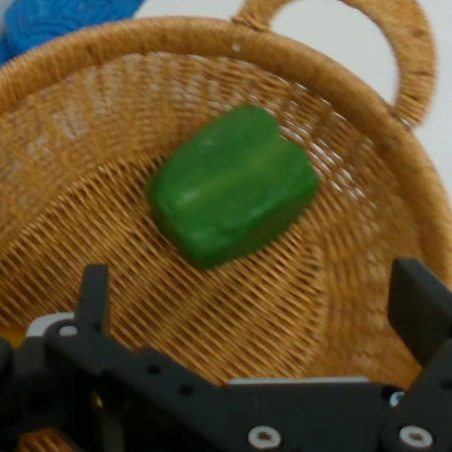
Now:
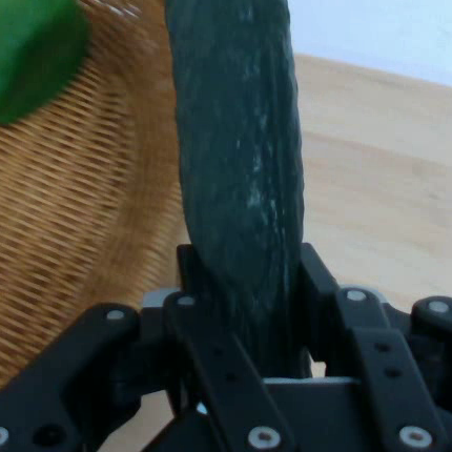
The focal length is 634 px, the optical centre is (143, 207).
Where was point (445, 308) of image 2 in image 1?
out of view
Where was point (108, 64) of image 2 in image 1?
[312, 234]
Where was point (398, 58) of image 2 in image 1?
out of view
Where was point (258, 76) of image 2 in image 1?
out of view
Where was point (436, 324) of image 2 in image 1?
out of view
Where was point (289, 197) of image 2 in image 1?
out of view
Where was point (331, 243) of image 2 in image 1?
out of view
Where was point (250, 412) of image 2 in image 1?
on the gripper
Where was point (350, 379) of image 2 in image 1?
on the gripper
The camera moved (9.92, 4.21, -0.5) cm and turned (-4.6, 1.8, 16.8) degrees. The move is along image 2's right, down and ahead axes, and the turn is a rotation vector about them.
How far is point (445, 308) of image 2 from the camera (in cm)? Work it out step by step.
Same point in image 1: out of view, so can't triangulate
Depth by eye ≈ 14.9 cm
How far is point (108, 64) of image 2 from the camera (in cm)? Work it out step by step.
Same point in image 1: (312, 234)
Lens distortion: small
Without the rotation = (312, 234) rotated by (4.6, -1.8, -16.8) degrees = (285, 137)
Disparity in x = 285 − 108 = 177 px
Pixels from centre = 285 − 143 = 142 px
Depth = (focal length × move right − pixels from centre × move ahead) / disparity = (634 × 9.92 − 142 × (-0.5)) / 177 = (6289.28 − (-71)) / 177 = 6360.28 / 177 = 35.9 cm
